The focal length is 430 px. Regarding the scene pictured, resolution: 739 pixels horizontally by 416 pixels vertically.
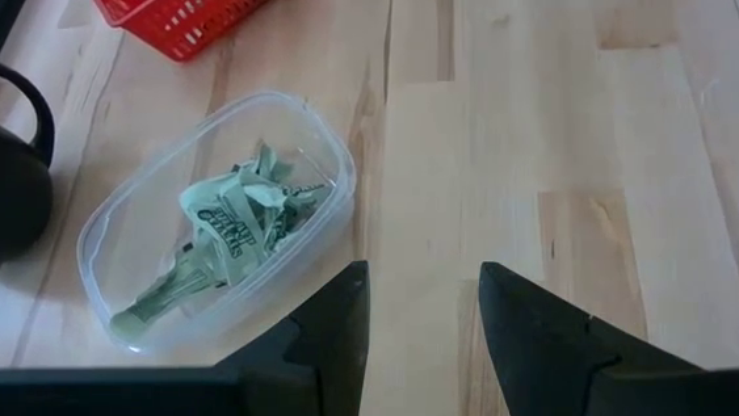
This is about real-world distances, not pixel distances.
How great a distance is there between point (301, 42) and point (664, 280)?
0.889ft

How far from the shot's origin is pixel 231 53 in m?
0.323

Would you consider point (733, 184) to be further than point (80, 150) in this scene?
No

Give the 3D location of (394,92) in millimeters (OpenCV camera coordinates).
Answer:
(16, -75, 274)

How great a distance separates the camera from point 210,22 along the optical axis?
1.040ft

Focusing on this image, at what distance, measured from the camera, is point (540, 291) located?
0.281 ft

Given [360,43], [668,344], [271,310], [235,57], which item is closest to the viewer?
[668,344]

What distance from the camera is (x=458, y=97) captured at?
262 mm

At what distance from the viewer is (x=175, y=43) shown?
0.313 metres

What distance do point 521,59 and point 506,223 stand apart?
0.360 ft

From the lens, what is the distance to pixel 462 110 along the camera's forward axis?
257 millimetres

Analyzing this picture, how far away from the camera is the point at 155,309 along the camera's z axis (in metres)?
0.208

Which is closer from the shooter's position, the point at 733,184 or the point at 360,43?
the point at 733,184

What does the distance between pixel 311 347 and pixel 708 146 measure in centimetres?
24.6

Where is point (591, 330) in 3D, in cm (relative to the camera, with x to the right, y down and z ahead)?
(3.7, 2.0, 6.8)

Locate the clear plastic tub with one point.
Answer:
[219,222]

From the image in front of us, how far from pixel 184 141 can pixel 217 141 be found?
26 millimetres

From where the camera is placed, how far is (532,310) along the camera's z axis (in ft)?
0.250
